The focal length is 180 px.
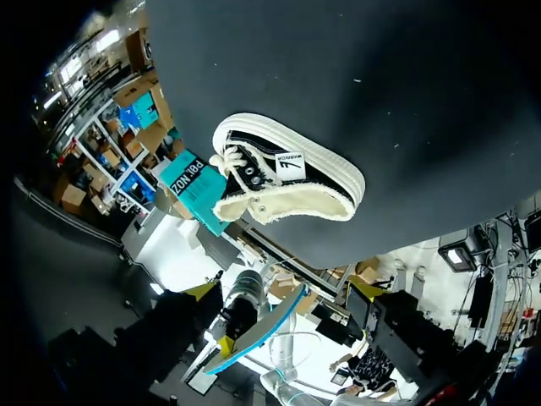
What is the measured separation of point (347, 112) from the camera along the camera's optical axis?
5.98 inches

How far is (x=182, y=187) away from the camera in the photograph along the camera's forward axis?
503mm

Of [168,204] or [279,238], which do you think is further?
[168,204]

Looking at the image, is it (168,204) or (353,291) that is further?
(168,204)

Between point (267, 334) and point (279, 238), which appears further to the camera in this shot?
point (279, 238)

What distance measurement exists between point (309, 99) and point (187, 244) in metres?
3.666

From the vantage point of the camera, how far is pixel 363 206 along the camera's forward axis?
254 mm

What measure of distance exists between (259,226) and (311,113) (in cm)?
62.3

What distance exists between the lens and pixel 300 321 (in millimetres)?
2788

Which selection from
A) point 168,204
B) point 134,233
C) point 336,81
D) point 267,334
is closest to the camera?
point 336,81

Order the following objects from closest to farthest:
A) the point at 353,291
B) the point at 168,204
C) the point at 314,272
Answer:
the point at 353,291, the point at 314,272, the point at 168,204

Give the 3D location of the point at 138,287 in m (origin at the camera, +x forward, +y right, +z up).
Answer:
(2.637, -3.097, -1.524)

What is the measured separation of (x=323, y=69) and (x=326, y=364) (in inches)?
151.85

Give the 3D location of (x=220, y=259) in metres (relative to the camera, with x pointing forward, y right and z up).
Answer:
(3.101, -1.160, -0.803)

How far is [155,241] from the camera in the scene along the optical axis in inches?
121.09

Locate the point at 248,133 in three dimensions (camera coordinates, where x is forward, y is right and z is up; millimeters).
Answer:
(227, -48, 116)

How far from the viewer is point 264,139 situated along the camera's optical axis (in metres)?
0.220

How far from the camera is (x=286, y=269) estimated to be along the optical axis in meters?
1.481

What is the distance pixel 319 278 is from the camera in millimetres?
1391

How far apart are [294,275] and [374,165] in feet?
4.599

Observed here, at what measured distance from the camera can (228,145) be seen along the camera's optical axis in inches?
9.47

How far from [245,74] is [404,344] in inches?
11.23

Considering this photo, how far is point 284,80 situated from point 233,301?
0.439 m
